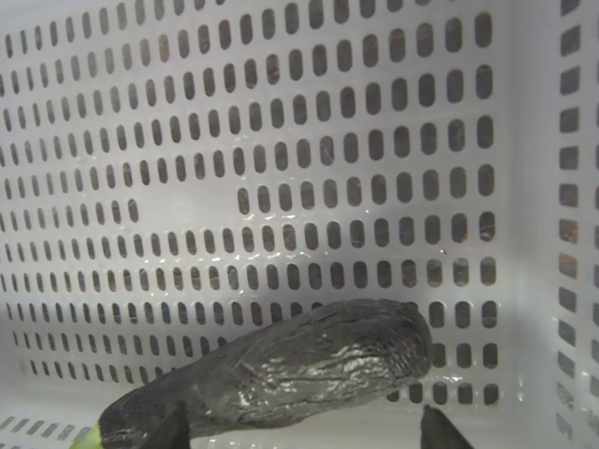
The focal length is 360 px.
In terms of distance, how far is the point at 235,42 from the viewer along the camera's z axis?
0.14 metres

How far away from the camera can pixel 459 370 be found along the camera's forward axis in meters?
0.14

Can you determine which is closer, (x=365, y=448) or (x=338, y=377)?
(x=338, y=377)

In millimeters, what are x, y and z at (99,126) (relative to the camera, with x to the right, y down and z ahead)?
(-93, -43, 168)

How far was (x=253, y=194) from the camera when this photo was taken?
15.5 centimetres

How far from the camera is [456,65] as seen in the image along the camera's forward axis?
125 mm

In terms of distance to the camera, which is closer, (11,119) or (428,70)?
(428,70)

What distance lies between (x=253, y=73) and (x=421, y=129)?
0.07 metres

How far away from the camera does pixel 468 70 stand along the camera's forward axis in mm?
124

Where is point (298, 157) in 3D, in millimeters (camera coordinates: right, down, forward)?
(0, -26, 147)

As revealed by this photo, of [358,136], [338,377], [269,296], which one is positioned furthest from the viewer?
[269,296]

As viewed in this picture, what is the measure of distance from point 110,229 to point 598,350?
19.8 centimetres

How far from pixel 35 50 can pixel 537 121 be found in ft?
0.71

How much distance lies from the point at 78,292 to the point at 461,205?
193 millimetres

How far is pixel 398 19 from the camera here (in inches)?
5.01

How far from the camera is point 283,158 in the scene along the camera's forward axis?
14.9cm

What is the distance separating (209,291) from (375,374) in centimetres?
8.9

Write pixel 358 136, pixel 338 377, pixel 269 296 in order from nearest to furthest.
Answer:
pixel 338 377 < pixel 358 136 < pixel 269 296

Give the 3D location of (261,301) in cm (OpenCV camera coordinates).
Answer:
(-1.7, 3.3, 16.3)

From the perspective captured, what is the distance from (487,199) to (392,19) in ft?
0.23

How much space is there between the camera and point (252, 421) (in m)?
0.14

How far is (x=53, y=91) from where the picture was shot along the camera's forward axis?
17.2 centimetres

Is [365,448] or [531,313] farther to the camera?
[365,448]
